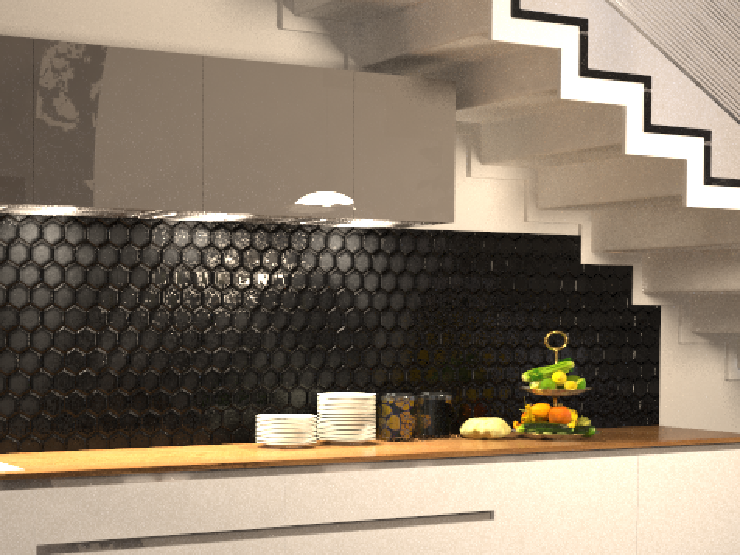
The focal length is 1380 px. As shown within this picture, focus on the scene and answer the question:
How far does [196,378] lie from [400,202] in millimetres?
982

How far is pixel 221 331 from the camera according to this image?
5052mm

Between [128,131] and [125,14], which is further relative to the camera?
[125,14]

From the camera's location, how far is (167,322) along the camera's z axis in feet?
16.2

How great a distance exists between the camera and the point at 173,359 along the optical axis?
16.2ft

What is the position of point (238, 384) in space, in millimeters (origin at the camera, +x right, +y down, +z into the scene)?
(-488, 398, 5086)

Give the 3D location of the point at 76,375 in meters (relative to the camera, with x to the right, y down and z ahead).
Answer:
(-1.02, 0.34, 4.73)

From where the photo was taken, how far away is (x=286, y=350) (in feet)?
17.1

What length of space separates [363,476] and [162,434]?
770 mm

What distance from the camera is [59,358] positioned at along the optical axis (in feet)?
15.4

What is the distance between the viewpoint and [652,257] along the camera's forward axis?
614 centimetres

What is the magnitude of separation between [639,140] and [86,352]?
2080mm

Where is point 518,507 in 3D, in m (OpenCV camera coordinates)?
(0.54, 0.84, 5.04)

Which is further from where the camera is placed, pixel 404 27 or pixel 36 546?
pixel 404 27

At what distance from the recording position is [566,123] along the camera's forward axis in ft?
17.4

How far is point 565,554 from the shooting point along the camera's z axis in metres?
5.15

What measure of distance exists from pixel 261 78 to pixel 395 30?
2.20 feet

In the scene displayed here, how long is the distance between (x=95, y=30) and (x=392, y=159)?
1.16 metres

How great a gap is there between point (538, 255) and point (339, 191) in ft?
4.12

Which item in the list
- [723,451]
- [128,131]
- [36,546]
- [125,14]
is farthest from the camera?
[723,451]

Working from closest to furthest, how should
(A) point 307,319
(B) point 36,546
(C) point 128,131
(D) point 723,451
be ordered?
(B) point 36,546
(C) point 128,131
(A) point 307,319
(D) point 723,451

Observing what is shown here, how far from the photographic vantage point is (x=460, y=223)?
5687mm
